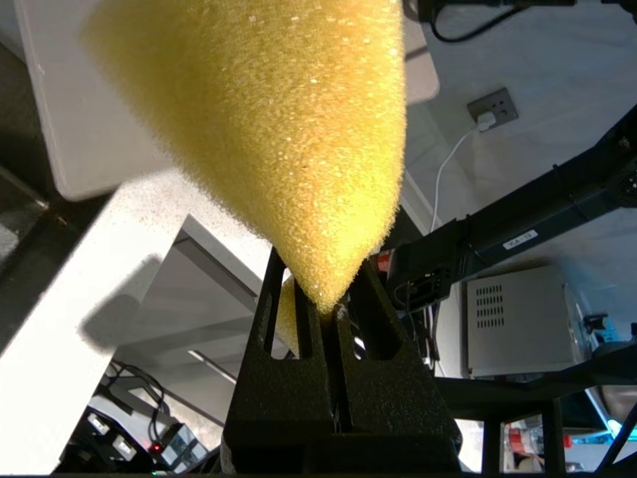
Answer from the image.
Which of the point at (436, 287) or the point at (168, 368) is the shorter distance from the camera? The point at (436, 287)
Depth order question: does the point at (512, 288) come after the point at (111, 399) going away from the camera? Yep
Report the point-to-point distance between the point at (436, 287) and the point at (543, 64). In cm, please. 62 centimeters
